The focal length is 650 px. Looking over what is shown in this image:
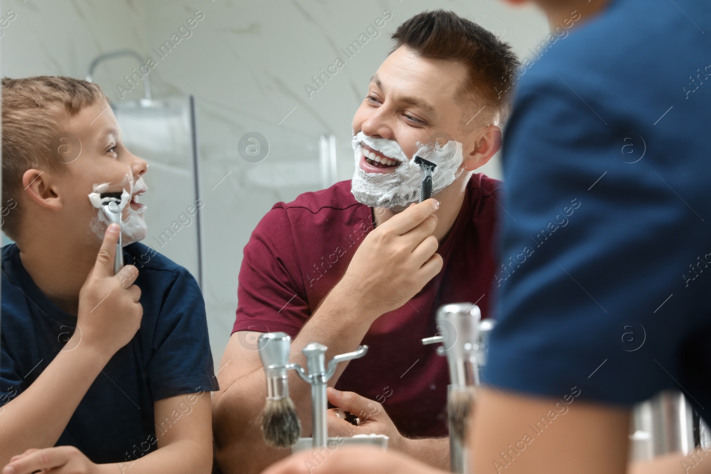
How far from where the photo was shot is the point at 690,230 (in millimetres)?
221

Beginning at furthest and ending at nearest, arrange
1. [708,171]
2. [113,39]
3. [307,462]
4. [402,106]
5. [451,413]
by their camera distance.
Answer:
1. [113,39]
2. [402,106]
3. [451,413]
4. [307,462]
5. [708,171]

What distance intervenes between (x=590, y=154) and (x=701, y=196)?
4 centimetres

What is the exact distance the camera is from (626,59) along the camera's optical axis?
238 millimetres

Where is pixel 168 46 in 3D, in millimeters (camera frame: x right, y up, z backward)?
(-215, 219, -743)

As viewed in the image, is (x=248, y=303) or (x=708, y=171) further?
(x=248, y=303)

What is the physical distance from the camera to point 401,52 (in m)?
0.69

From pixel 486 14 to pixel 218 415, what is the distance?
0.50 m

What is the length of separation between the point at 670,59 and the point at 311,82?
516 millimetres

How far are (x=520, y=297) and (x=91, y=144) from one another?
0.58 metres

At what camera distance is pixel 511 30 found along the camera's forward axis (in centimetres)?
64

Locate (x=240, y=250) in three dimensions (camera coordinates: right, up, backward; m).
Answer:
(-0.13, -0.02, -0.72)

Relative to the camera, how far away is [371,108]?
2.27 ft

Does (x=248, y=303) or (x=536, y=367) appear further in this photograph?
(x=248, y=303)

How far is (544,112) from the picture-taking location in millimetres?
235

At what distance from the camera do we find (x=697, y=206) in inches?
8.7

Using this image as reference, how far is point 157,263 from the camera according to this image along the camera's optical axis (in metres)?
0.71

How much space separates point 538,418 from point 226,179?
2.02ft

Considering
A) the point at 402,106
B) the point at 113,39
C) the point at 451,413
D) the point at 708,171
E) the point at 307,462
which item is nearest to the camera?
the point at 708,171

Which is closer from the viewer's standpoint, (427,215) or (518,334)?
(518,334)

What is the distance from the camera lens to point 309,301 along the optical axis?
0.68 metres

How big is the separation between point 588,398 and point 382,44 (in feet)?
1.74

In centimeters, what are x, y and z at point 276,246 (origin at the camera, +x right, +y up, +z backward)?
(-9, -1, -71)
